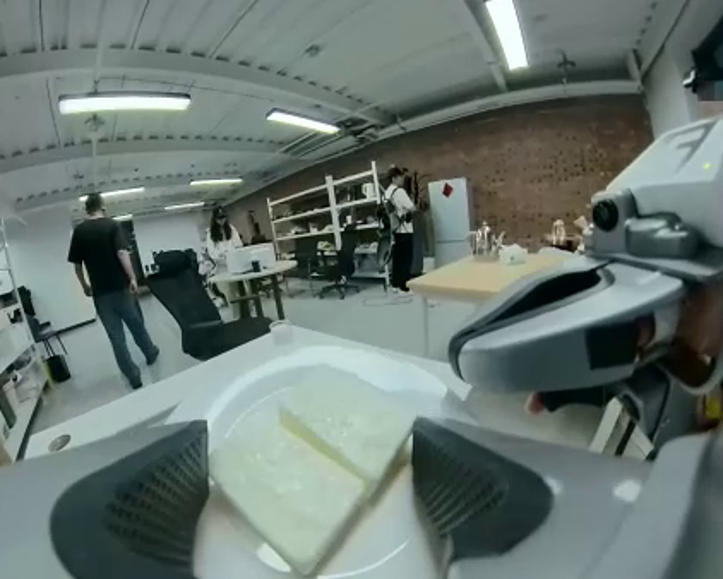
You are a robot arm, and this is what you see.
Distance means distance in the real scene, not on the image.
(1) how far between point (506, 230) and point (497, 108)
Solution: I get 166.9 cm.
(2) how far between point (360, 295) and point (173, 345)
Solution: I get 254.2 cm.
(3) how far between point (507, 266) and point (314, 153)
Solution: I get 423.6 cm.
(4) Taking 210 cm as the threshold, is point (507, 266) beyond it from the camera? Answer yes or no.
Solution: no
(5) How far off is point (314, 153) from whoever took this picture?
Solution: 441.0 cm.
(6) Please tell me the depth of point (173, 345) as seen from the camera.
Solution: 251.1 cm, roughly.
